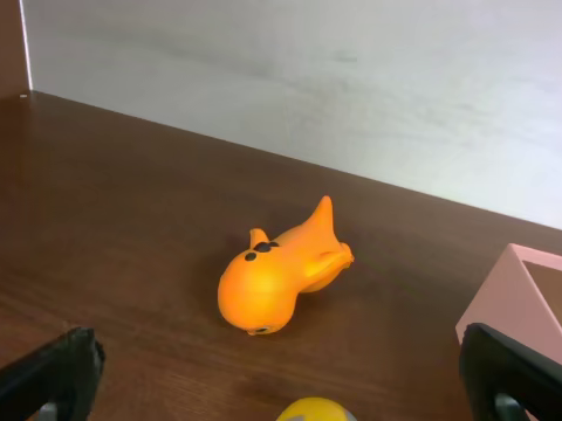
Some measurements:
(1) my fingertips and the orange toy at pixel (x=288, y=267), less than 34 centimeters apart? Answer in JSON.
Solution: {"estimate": true}
